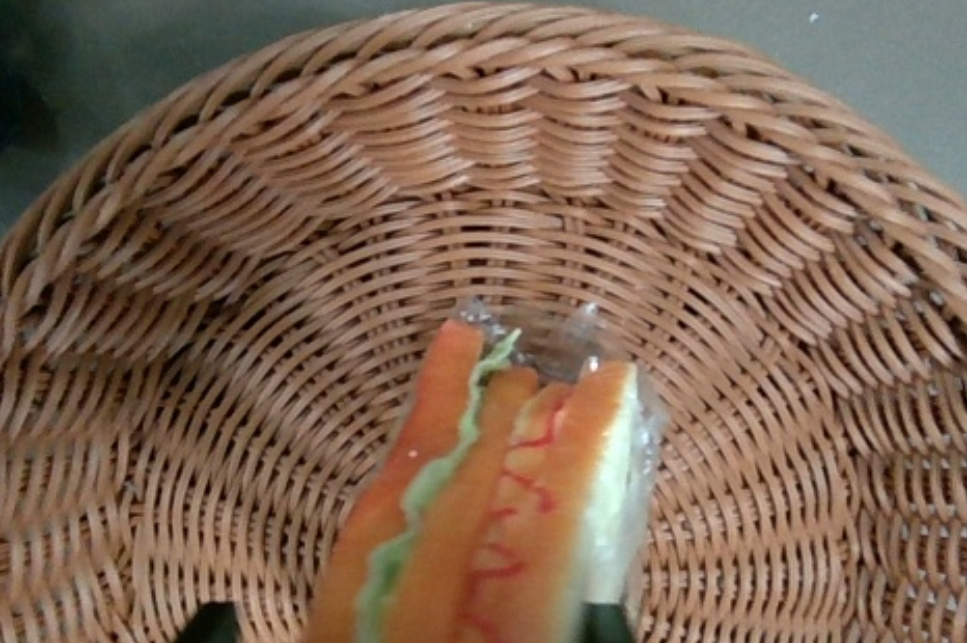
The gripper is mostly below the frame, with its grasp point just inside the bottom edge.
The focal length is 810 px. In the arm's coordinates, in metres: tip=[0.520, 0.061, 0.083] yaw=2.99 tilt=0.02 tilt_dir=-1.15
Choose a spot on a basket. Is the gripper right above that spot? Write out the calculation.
Basket: pixel (119, 409)
Where the gripper would land: (416, 635)
Offset right in the image ≈ -0.086 m
Offset up in the image ≈ 0.034 m
Image right, in the arm's axes = (cos(yaw), sin(yaw)) = (cos(2.99), sin(2.99)) = (-0.989, 0.151)
Image up, in the arm's axes = (-sin(yaw), cos(yaw)) = (-0.151, -0.989)
Move = offset right × image right + offset up × image up = -0.086 × (-0.989, 0.151) + 0.034 × (-0.151, -0.989) = (0.080, -0.047) m
New position = tip + move = (0.520, 0.061) + (0.080, -0.047) = (0.600, 0.014) m
Length of the move = √(0.080² + (-0.047)²) = 0.093 m
Lined up (within 0.02 m)? 0.093 ≥ 0.02, so no
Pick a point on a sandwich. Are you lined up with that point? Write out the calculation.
Sandwich: pixel (482, 585)
Where the gripper would land: (416, 635)
Offset right in the image ≈ 0.013 m
Offset up in the image ≈ 0.018 m
Image right, in the arm's axes = (cos(yaw), sin(yaw)) = (cos(2.99), sin(2.99)) = (-0.989, 0.151)
Image up, in the arm's axes = (-sin(yaw), cos(yaw)) = (-0.151, -0.989)
Move = offset right × image right + offset up × image up = 0.013 × (-0.989, 0.151) + 0.018 × (-0.151, -0.989) = (-0.016, -0.016) m
New position = tip + move = (0.520, 0.061) + (-0.016, -0.016) = (0.504, 0.045) m
Length of the move = √((-0.016)² + (-0.016)²) = 0.023 m
Lined up (within 0.02 m)? 0.023 ≥ 0.02, so no
